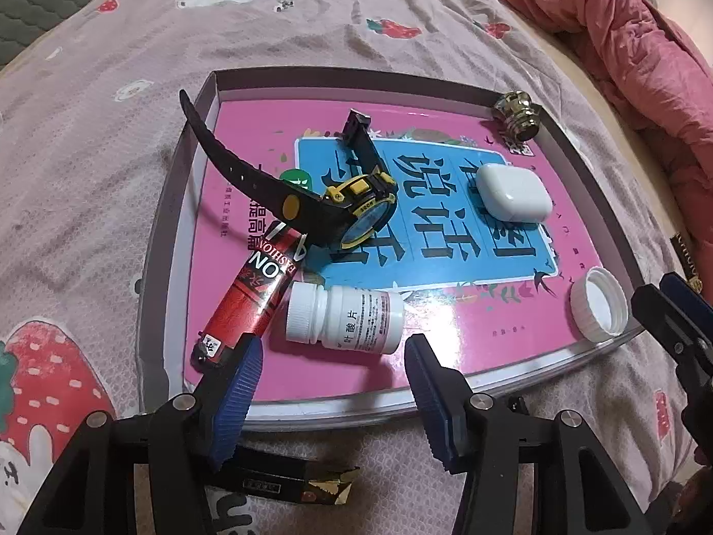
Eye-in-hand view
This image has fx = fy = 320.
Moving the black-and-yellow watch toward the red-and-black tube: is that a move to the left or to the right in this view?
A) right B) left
B
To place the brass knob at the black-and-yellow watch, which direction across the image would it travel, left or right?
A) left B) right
A
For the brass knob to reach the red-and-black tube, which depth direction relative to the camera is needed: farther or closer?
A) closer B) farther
A
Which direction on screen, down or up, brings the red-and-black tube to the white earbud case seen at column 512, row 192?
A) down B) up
B
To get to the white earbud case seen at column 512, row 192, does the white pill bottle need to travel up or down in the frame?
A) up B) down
A
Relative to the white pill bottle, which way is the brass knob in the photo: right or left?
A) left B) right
B
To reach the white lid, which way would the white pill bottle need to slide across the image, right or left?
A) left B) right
B
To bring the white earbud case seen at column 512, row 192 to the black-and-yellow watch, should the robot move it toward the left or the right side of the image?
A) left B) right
A
